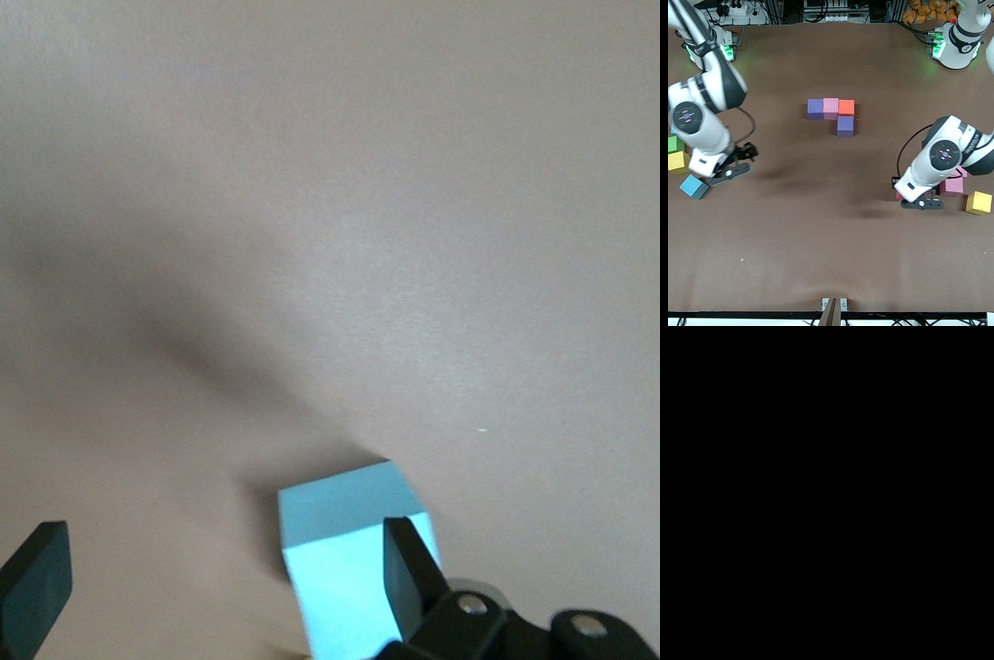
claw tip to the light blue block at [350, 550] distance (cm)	7.4
